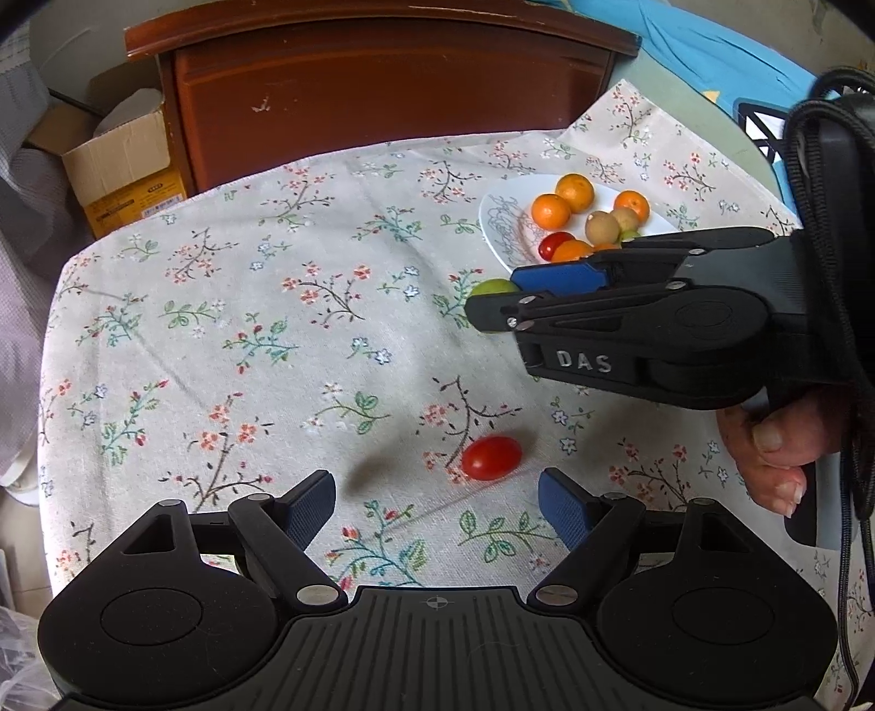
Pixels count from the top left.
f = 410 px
the cardboard box at (118, 170) depth from viewpoint: 28.5 centimetres
the plate at (501, 230) depth from viewpoint: 26.7 centimetres
the loose red cherry tomato at (491, 458) depth from viewpoint: 16.9 centimetres
the floral cloth at (263, 307) depth from viewpoint: 22.2 centimetres
the loose red cherry tomato at (491, 458) - width: 2.7 centimetres
